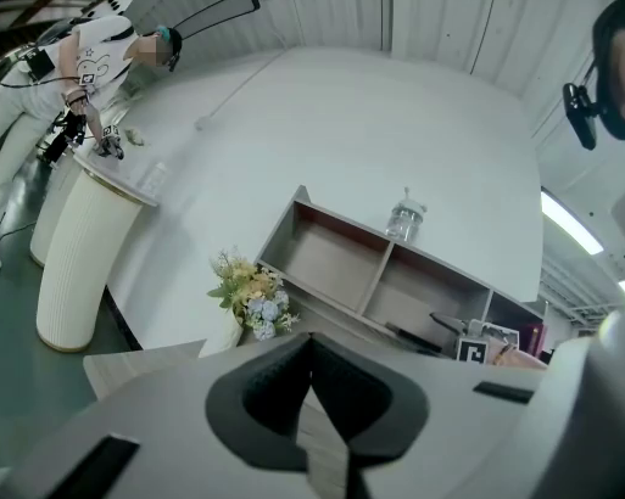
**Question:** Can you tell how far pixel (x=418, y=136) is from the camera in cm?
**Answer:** The camera is separated from pixel (x=418, y=136) by 66.4cm.

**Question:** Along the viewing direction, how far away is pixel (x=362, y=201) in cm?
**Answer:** The distance between the lens and pixel (x=362, y=201) is 62.9cm.

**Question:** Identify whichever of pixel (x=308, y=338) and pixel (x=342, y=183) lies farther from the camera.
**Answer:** Comparing how far pixel (x=308, y=338) and pixel (x=342, y=183) are from the camera, the farther is pixel (x=342, y=183).

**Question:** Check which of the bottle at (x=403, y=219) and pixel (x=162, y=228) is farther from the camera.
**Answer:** Of the bottle at (x=403, y=219) and pixel (x=162, y=228), the one with the larger depth is pixel (x=162, y=228).

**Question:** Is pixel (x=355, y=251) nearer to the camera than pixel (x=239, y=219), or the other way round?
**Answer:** Of pixel (x=239, y=219) and pixel (x=355, y=251), the shallower in depth is pixel (x=355, y=251).

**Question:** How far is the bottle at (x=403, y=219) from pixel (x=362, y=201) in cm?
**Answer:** Taking depth into account, the bottle at (x=403, y=219) and pixel (x=362, y=201) are 19.3cm apart.

